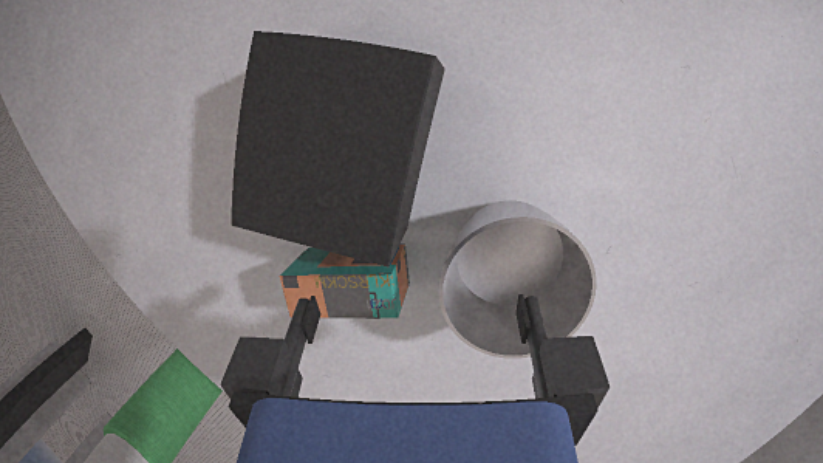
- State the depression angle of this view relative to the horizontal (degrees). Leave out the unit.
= 69
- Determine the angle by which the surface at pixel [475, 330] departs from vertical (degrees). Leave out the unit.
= 5
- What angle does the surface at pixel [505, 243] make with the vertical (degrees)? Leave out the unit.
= 90
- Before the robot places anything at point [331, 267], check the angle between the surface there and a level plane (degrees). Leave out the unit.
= 89
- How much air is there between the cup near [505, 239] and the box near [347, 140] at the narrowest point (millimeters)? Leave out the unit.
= 20
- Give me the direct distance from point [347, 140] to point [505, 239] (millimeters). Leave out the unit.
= 88
